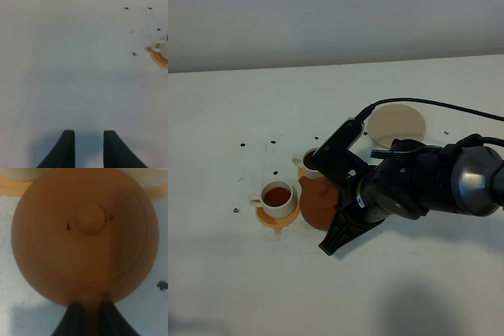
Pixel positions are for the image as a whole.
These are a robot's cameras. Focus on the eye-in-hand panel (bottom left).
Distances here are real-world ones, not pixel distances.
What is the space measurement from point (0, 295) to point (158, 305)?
11.1 centimetres

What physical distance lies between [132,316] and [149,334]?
0.017 meters

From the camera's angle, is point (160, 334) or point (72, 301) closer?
point (72, 301)

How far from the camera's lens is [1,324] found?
155mm

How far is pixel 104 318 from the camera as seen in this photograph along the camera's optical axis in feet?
0.327

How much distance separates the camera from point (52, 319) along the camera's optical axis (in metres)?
0.158

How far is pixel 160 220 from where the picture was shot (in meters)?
0.168

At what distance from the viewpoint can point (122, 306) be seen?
0.518 feet

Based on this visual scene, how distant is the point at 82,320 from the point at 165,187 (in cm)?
11.9

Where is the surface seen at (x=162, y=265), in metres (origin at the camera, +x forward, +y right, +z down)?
(0.164, 0.056, 0.010)

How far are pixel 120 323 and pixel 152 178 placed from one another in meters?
0.105

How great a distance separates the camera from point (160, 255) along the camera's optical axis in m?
0.165

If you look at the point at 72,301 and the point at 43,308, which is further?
the point at 43,308

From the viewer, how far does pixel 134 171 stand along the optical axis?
15.0 cm

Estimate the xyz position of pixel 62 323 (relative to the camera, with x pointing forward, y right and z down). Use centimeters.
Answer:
(9.4, -0.9, 3.0)

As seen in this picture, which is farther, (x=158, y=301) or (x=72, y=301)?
(x=158, y=301)

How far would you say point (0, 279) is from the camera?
6.22 inches

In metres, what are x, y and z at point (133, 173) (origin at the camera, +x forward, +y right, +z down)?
(0.152, 0.033, -0.052)

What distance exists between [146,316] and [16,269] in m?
0.097

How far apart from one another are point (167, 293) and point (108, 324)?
8.6cm

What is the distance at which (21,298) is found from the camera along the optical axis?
0.158 meters
